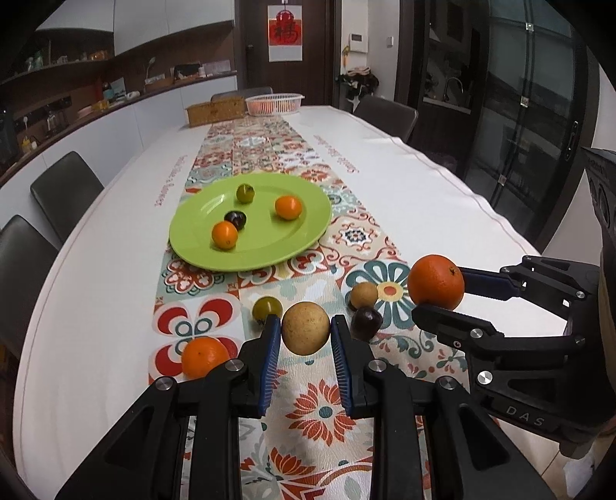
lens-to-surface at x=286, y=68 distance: 1740 mm
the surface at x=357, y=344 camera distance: 96 mm
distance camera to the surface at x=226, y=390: 66 mm
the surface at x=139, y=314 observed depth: 208 mm
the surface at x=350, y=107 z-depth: 1873 mm
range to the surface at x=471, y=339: 90 mm
